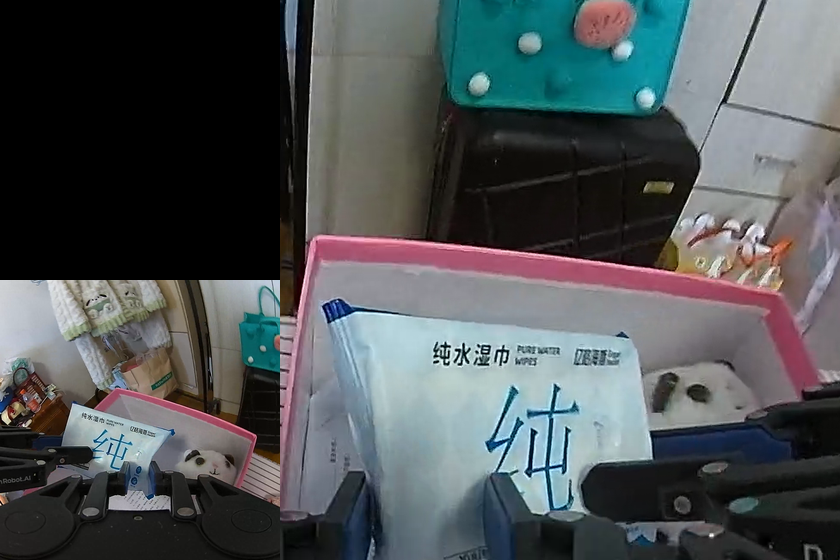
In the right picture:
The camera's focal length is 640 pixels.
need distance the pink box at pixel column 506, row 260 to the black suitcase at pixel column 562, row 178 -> 599 millimetres
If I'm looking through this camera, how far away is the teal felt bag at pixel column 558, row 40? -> 740 millimetres
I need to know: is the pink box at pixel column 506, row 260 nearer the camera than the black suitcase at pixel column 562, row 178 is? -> yep
